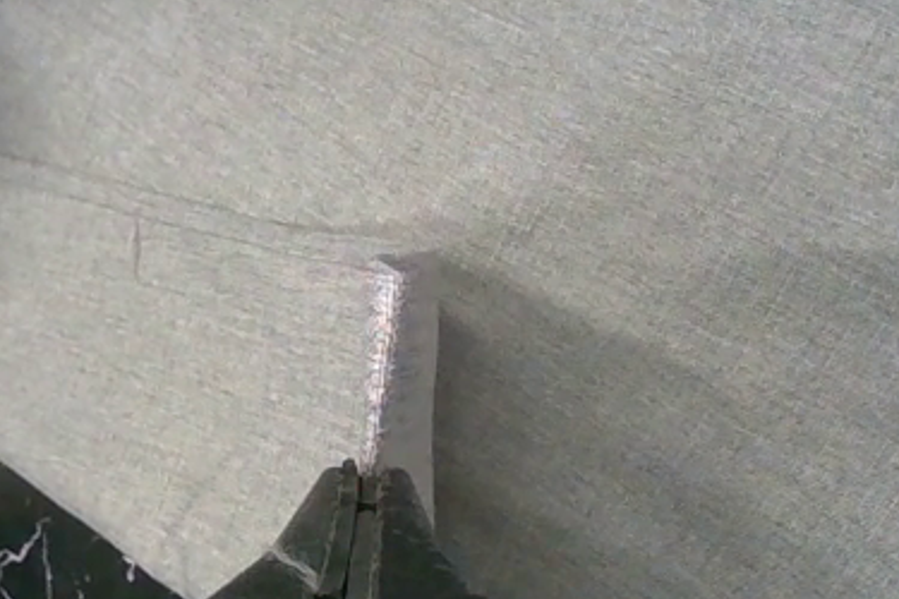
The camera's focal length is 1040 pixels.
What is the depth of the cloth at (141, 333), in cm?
42.1
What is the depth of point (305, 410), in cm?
36.8
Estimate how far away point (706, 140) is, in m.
0.286
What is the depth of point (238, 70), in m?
0.385
